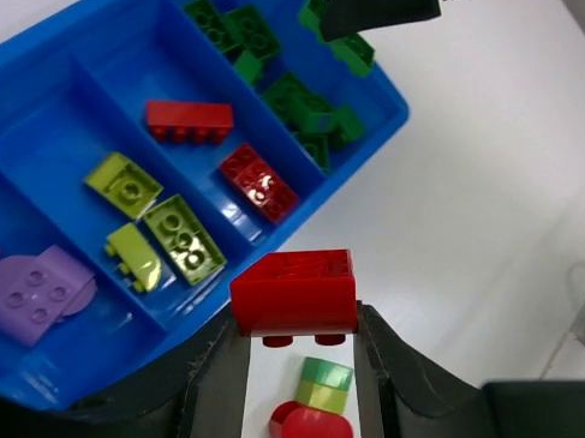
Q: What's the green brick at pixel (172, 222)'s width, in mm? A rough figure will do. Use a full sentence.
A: To grasp the green brick at pixel (172, 222), the gripper must open about 32 mm.
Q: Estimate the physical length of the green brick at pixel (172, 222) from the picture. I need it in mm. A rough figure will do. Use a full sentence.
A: The maximum extent of the green brick at pixel (172, 222) is roughly 64 mm.
